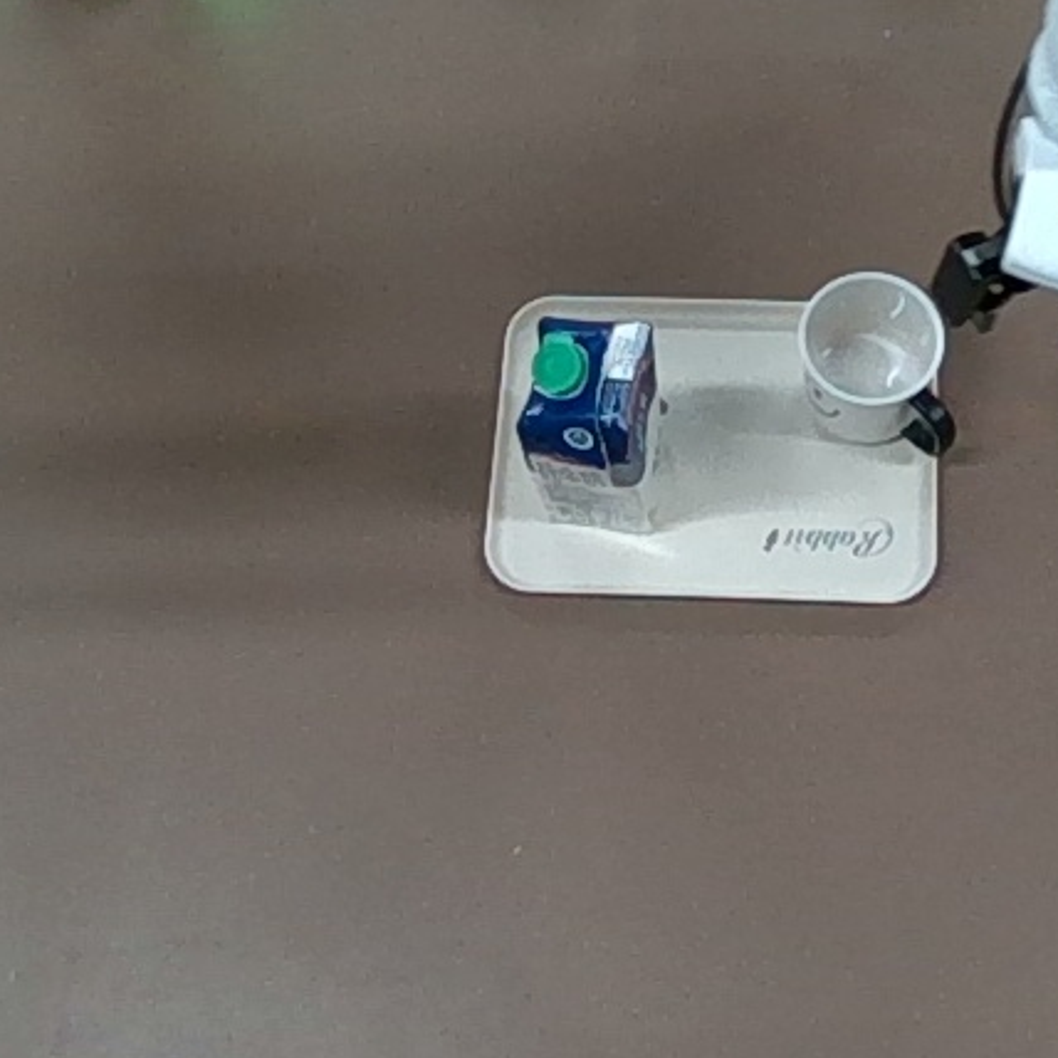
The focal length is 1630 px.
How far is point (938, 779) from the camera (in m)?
1.057
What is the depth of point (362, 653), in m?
1.092
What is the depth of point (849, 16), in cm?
124.7
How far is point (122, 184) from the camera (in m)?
1.224
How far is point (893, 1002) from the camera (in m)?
1.008
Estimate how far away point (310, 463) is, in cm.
114.3
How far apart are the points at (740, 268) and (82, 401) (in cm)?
48.0
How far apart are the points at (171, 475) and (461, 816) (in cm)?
32.2
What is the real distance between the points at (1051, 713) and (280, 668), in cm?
51.2
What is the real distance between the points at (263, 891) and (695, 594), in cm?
33.6
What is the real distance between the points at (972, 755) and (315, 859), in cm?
42.9
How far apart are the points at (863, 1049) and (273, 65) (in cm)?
83.7
